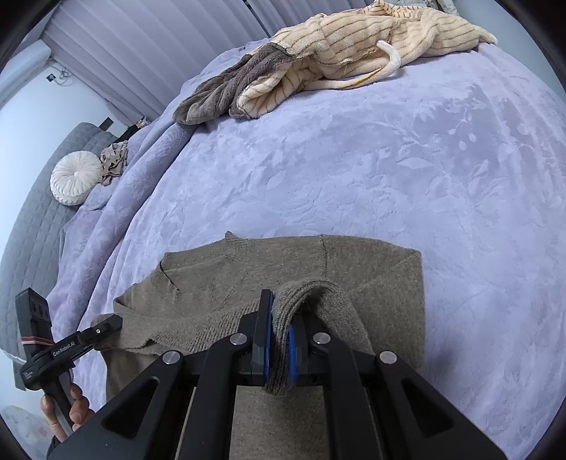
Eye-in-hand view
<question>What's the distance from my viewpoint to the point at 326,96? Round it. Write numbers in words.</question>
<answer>Twenty-seven centimetres.</answer>
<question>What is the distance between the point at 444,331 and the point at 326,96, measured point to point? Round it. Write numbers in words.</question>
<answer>Thirty-three centimetres.</answer>
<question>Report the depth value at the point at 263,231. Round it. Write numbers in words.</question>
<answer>Twenty-two centimetres.</answer>
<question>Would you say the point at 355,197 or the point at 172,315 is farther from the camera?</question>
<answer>The point at 172,315.</answer>
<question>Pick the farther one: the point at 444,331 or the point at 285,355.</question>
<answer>The point at 444,331.</answer>
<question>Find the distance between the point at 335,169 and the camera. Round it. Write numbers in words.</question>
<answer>Twenty centimetres.</answer>
